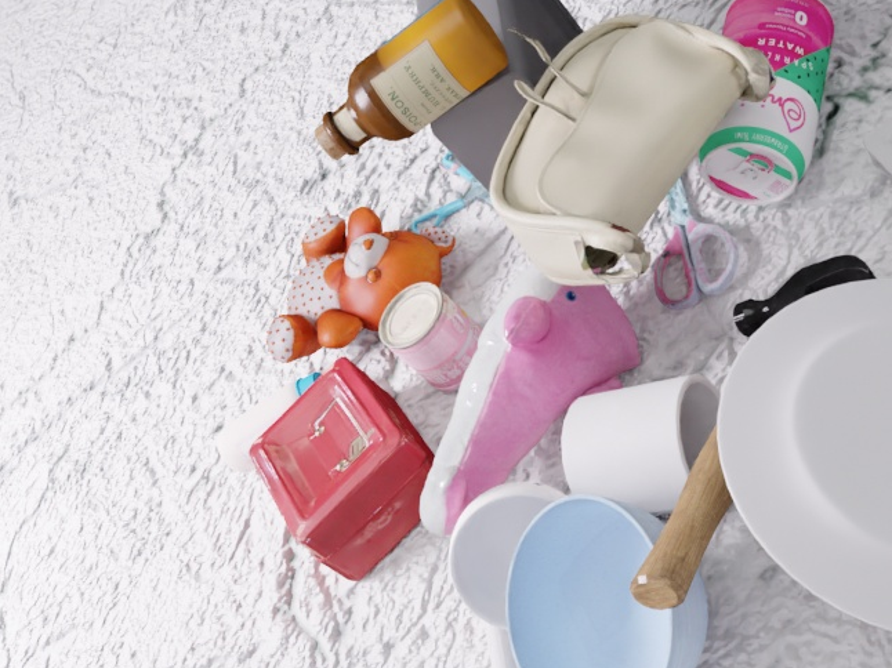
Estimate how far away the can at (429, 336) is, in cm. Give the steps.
Endpoints: (393, 298), (467, 368)
True size ≈ 8.7 cm
Size in the image = √((467 − 393)² + (368 − 298)²) = 102 px
Focal length ≈ 1270 px
Depth = focal length × true size ÷ size in the image = 1270 × 8.7 ÷ 102 = 108.3 cm
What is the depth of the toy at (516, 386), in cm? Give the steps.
Endpoints: (419, 507), (630, 322)
True size ≈ 21.4 cm
Size in the image = √((630 − 419)² + (507 − 322)²) = 281 px
Depth = focal length × true size ÷ size in the image = 1270 × 21.4 ÷ 281 = 96.7 cm
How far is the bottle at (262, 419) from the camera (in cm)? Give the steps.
Endpoints: (313, 372), (242, 472)
True size ≈ 11.2 cm
Size in the image = √((313 − 242)² + (472 − 372)²) = 123 px
Depth = focal length × true size ÷ size in the image = 1270 × 11.2 ÷ 123 = 115.6 cm
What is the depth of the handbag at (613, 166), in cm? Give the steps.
Endpoints: (705, 28), (537, 269)
True size ≈ 21.0 cm
Size in the image = √((705 − 537)² + (269 − 28)²) = 294 px
Depth = focal length × true size ÷ size in the image = 1270 × 21.0 ÷ 294 = 90.7 cm
